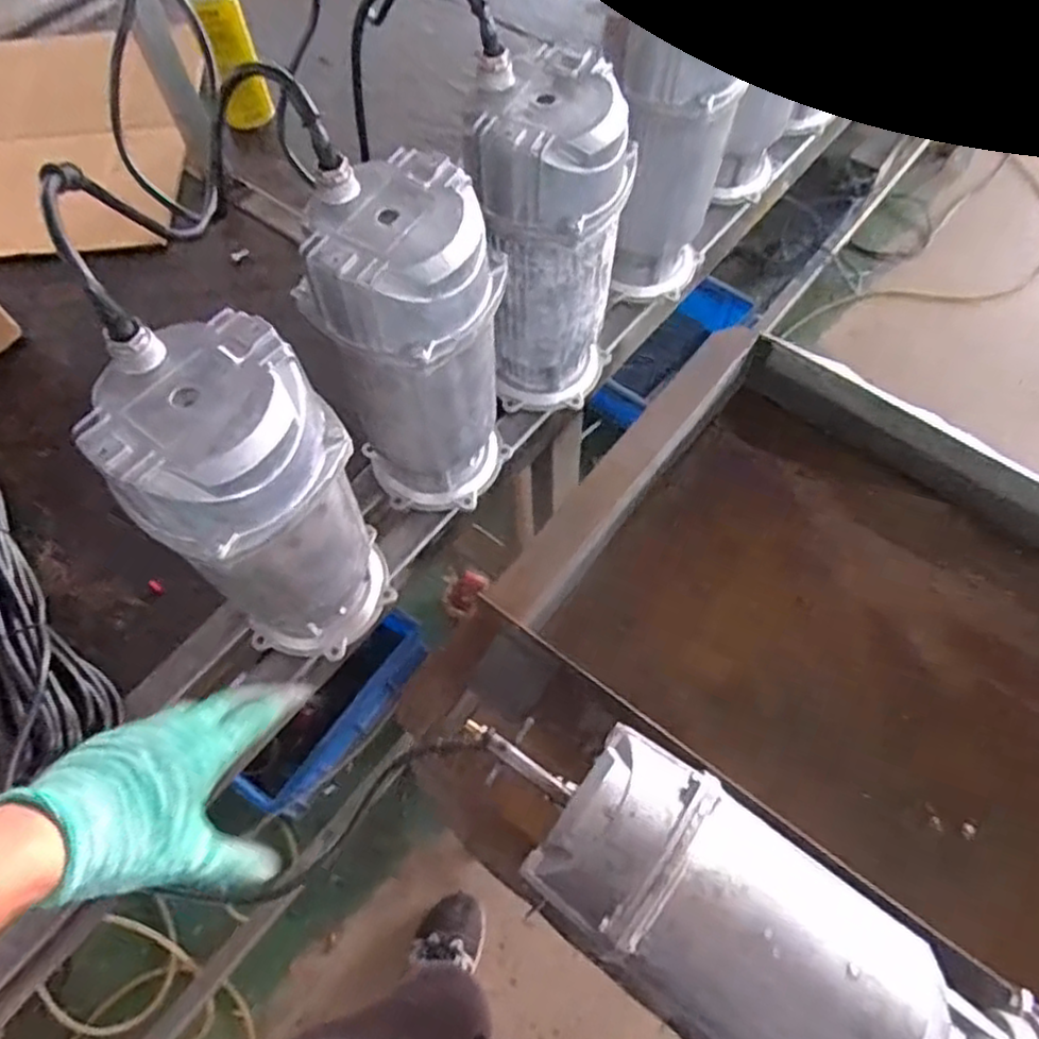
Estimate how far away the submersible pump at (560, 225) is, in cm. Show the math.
Edge pixels: (525, 53), (579, 404)
Real size ≈ 31.0 cm
Apparent size = √((579 - 525)² + (404 - 53)²) = 355 px
Focal length ≈ 740 px
Depth = focal length · real size / apparent size = 740 · 31.0 / 355 = 64.6 cm
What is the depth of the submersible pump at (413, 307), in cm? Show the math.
Edge pixels: (342, 169), (470, 507)
Real size ≈ 29.1 cm
Apparent size = √((470 - 342)² + (507 - 169)²) = 361 px
Depth = focal length · real size / apparent size = 740 · 29.1 / 361 = 59.7 cm
